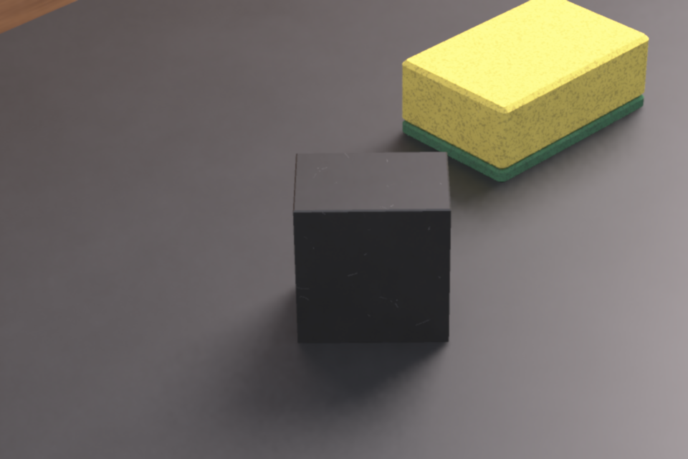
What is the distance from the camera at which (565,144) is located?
865 millimetres

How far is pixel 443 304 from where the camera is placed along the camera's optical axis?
73.9 cm

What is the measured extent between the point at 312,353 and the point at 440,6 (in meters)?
0.29

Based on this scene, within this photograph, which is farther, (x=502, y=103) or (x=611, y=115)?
(x=611, y=115)

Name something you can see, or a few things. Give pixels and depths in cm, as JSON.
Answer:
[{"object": "block", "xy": [372, 247], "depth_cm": 72.5}]

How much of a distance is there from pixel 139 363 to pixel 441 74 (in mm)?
200

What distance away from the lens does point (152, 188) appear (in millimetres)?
846

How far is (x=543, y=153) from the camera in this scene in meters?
0.86

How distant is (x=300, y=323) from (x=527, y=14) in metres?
0.23

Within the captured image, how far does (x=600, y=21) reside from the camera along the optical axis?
2.917 ft

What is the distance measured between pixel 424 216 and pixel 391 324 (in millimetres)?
51

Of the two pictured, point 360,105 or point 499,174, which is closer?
point 499,174

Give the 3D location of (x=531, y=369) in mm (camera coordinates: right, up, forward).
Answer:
(70, -53, 735)

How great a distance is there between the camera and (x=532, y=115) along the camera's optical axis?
0.84m

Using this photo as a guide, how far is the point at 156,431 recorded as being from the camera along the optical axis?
0.71m

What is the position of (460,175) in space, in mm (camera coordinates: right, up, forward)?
(51, 24, 851)

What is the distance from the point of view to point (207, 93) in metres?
0.92
